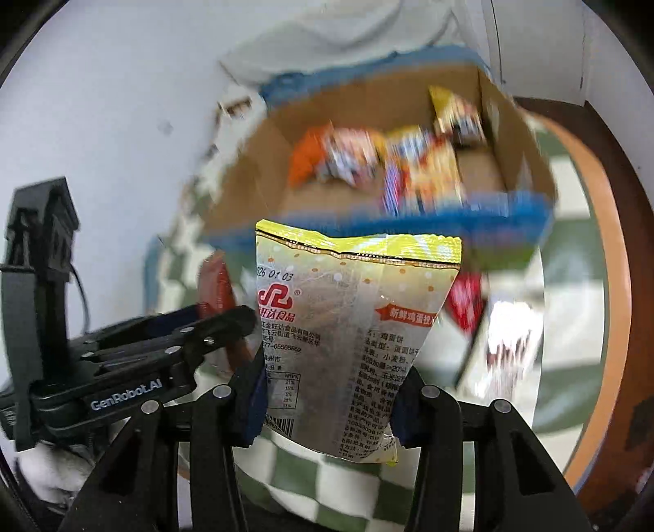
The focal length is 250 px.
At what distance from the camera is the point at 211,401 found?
6.9 centimetres

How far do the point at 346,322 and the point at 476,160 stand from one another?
285 mm

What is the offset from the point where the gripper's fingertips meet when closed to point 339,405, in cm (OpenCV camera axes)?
(0.5, 1.6, -3.6)

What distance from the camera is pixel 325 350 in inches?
3.45

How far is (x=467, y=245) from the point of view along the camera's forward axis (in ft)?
0.529

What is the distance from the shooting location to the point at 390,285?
75 mm

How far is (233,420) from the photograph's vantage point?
2.59 inches

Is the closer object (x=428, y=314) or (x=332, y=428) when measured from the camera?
(x=428, y=314)

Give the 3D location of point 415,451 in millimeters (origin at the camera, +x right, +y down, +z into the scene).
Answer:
(93, 179, 202)

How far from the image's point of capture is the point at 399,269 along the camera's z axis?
73 millimetres

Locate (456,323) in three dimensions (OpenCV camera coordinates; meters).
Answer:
(0.125, 0.044, 0.213)

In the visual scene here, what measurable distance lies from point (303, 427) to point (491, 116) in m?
0.368

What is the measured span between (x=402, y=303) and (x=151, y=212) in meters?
1.194

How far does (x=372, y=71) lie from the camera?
3.156 feet

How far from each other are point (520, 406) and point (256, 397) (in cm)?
23.2

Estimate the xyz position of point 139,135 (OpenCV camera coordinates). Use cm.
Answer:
(-85.1, -65.2, 78.3)

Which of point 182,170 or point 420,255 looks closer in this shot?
point 420,255

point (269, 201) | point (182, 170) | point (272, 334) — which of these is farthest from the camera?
point (182, 170)

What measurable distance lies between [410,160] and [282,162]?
0.204m

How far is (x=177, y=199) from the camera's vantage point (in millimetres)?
1030

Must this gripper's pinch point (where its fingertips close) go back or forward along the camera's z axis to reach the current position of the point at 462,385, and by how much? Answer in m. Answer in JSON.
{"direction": "forward", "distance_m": 0.064}

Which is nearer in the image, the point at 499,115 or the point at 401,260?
the point at 401,260

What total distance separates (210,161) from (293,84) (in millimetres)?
691

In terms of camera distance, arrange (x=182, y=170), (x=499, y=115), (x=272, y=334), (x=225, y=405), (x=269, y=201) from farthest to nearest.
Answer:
1. (x=182, y=170)
2. (x=269, y=201)
3. (x=499, y=115)
4. (x=272, y=334)
5. (x=225, y=405)

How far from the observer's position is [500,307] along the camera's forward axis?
19.3cm

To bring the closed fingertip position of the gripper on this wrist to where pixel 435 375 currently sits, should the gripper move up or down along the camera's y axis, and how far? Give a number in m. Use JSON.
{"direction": "down", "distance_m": 0.056}

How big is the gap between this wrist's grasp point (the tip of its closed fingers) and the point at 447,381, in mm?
147
